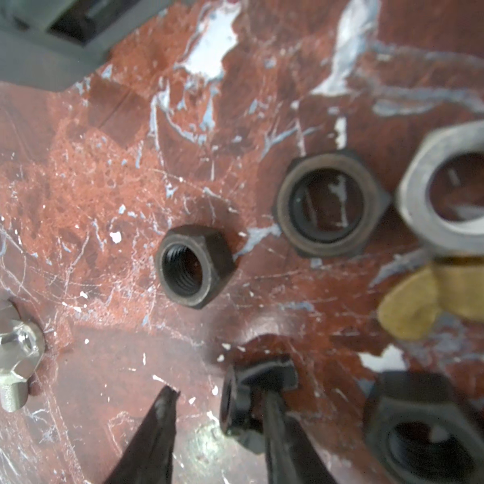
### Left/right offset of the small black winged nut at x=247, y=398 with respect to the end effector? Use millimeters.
12 millimeters right

